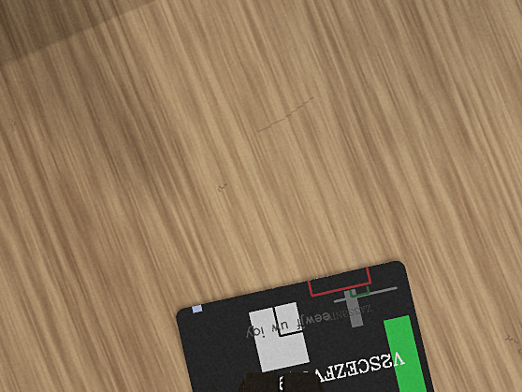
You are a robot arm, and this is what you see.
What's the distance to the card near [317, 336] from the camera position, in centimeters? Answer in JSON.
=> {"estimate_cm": 20.6}
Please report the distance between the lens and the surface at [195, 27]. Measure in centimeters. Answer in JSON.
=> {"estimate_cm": 21.1}
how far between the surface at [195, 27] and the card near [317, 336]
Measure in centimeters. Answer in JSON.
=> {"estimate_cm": 12.2}
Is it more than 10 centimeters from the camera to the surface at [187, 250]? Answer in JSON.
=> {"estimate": true}
